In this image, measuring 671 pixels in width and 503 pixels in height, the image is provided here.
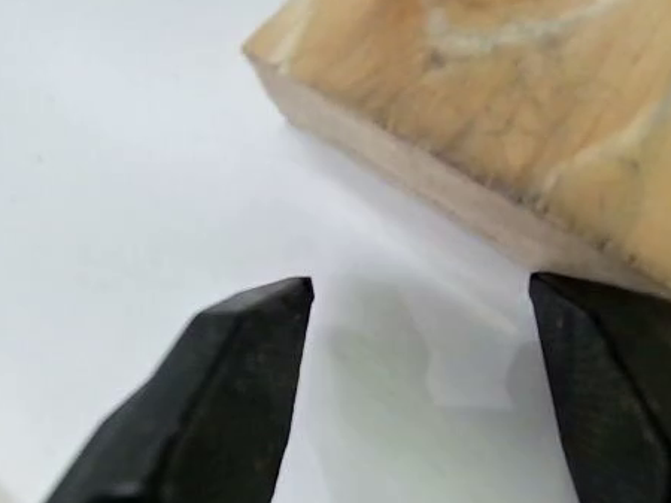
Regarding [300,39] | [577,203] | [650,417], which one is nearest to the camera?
[650,417]

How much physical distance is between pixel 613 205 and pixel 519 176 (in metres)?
0.02

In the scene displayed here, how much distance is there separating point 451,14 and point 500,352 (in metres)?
0.08

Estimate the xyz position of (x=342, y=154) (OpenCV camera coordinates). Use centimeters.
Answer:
(0.2, -2.7, 12.8)

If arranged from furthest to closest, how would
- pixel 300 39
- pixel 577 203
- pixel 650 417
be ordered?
1. pixel 300 39
2. pixel 577 203
3. pixel 650 417

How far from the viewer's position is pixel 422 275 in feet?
0.36

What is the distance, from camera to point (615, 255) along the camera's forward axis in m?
0.07

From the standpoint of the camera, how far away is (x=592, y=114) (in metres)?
0.07

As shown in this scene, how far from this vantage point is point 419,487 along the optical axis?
0.09m

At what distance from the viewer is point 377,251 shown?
0.12 metres

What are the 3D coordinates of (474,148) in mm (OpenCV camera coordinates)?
(25, -19, 80)

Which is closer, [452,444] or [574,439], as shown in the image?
[574,439]

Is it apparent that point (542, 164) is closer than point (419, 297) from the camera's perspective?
Yes

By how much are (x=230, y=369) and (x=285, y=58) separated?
0.07 metres

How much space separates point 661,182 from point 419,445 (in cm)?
6.9

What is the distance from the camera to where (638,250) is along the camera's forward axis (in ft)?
0.22

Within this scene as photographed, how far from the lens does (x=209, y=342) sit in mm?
67

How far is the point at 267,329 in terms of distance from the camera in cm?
7.6

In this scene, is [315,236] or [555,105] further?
[315,236]

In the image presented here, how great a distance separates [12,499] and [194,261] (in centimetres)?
7.0

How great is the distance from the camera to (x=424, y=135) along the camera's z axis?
0.09m

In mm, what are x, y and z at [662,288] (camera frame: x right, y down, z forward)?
(51, 6, 65)
